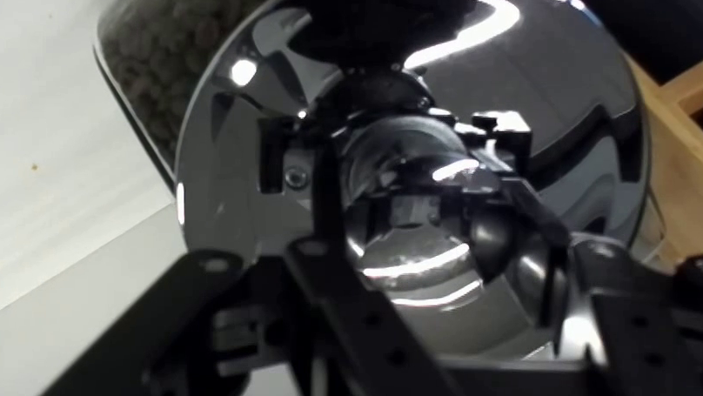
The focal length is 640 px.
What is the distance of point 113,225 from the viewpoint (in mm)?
407

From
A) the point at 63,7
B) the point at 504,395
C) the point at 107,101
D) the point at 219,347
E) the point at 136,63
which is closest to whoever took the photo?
the point at 504,395

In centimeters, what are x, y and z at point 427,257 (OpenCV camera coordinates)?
(1.9, 1.5, 17.0)

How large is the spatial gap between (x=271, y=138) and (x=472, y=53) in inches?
2.29

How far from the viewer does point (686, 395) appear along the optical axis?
0.277 feet

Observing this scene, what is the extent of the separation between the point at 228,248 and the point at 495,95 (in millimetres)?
84

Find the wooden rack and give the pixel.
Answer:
[688,192]

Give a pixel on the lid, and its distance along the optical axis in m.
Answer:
(384, 36), 0.168 m

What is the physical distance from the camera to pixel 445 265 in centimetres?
17.1

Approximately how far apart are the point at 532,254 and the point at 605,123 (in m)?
0.054

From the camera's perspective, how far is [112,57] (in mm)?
210

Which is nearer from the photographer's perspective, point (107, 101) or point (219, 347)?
point (219, 347)

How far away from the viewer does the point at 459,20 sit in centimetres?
16.8

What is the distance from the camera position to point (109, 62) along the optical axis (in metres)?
0.211

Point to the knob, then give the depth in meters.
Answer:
(414, 263), 0.170 meters

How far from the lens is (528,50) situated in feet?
0.562

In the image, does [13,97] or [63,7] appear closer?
[63,7]

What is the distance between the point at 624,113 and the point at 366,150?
0.072 m

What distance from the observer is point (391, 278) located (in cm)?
17.1

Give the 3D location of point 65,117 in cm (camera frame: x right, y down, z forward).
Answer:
(-14.5, -4.1, 31.2)
